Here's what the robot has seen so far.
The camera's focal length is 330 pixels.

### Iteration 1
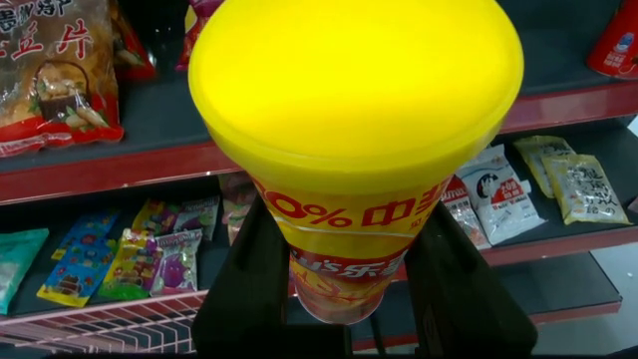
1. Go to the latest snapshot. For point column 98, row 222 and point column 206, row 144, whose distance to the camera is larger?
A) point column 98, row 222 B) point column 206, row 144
A) point column 98, row 222

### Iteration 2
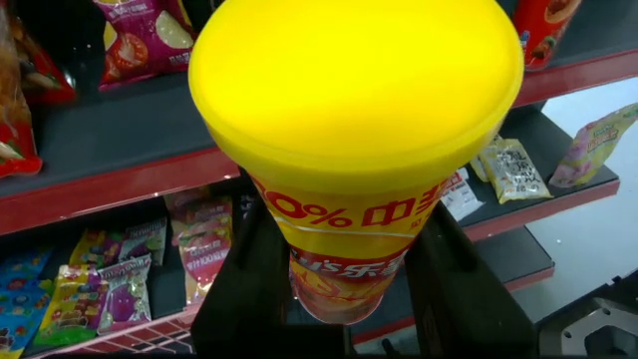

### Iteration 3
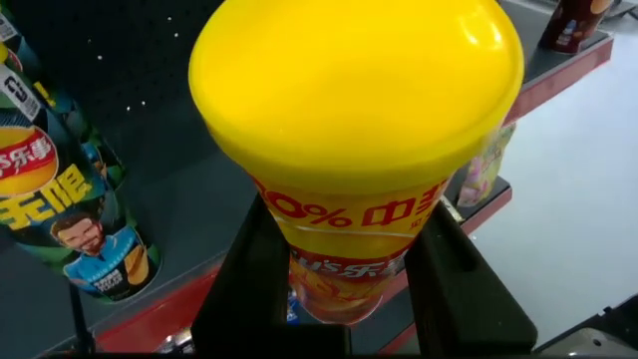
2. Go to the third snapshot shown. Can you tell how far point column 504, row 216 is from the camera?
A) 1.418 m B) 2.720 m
A) 1.418 m

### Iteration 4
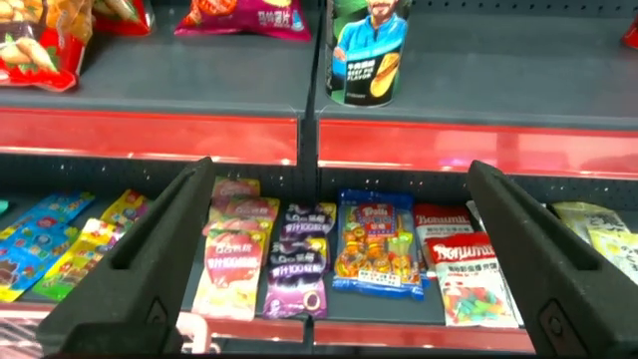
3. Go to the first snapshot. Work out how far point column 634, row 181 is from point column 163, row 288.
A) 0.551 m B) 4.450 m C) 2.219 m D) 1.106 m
D) 1.106 m
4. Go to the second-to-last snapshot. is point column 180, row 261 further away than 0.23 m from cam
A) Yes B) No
A) Yes
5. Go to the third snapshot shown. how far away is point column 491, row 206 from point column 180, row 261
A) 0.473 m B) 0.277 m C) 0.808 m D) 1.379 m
C) 0.808 m
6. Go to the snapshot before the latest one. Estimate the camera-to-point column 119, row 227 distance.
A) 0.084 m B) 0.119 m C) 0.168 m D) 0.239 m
D) 0.239 m
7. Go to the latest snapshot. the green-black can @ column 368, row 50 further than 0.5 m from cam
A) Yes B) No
B) No
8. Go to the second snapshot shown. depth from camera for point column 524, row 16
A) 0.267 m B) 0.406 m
B) 0.406 m
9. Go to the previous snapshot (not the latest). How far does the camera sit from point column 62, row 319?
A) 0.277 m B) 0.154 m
A) 0.277 m
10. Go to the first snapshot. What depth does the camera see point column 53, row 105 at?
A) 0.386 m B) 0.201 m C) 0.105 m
A) 0.386 m
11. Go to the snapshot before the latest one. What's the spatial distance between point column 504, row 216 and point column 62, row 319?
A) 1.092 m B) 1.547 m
B) 1.547 m
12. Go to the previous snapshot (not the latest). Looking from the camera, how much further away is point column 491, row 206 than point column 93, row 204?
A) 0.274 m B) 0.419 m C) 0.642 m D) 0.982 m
C) 0.642 m
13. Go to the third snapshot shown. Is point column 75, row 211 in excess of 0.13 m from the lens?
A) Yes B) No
A) Yes
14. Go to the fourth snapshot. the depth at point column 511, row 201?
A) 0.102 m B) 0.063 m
A) 0.102 m
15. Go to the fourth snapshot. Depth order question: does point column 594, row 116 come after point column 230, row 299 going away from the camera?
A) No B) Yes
A) No
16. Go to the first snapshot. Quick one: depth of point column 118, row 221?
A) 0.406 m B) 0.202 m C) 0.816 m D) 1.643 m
C) 0.816 m
